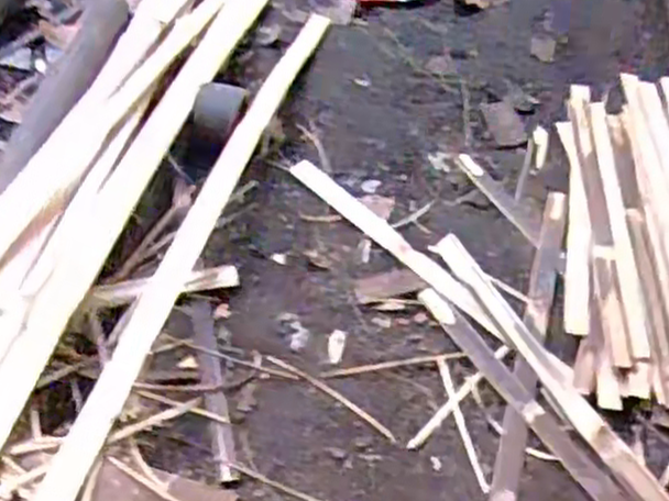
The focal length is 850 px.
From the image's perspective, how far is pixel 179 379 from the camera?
73.6cm

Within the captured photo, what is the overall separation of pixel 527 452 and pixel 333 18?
651mm

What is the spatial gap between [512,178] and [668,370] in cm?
28.9

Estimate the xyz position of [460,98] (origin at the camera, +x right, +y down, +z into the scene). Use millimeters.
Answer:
(155, -187, 1046)

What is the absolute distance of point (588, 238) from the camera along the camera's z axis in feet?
2.824

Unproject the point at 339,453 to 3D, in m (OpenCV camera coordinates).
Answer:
(0.004, 0.168, 0.699)

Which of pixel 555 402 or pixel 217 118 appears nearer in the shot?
pixel 555 402

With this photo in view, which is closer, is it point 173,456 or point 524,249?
point 173,456

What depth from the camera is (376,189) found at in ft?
3.064

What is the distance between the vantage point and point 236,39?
1.092m

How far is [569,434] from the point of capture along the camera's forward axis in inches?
28.14

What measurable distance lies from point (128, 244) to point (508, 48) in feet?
1.899

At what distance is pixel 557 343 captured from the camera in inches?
30.53

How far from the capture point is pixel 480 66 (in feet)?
3.574

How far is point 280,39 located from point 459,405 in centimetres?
57.7

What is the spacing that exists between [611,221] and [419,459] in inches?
13.49

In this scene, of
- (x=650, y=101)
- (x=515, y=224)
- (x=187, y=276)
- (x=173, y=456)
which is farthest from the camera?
(x=650, y=101)

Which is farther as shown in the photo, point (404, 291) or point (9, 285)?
point (404, 291)

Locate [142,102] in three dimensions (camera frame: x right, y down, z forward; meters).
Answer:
(-0.218, -0.168, 0.978)

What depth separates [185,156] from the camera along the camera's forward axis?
89.5 centimetres

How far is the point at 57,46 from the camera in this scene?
3.420 feet

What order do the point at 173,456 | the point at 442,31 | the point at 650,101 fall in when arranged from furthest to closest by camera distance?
the point at 442,31, the point at 650,101, the point at 173,456

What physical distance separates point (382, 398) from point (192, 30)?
574mm
